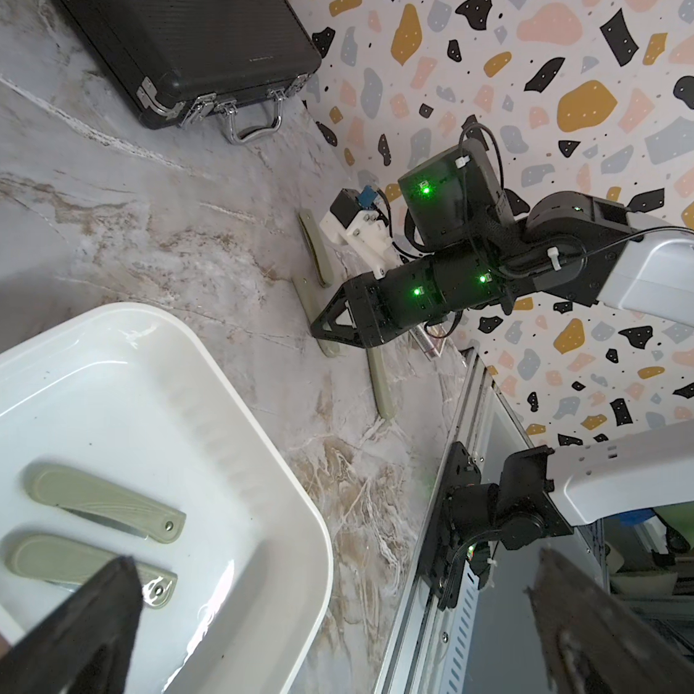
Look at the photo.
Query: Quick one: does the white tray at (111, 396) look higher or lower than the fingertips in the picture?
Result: Higher
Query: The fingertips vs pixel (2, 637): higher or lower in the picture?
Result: Higher
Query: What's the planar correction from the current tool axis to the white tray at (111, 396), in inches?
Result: 6.3 in left, 3.1 in down
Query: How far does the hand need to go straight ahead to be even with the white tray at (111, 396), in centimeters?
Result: Approx. 18.4 cm
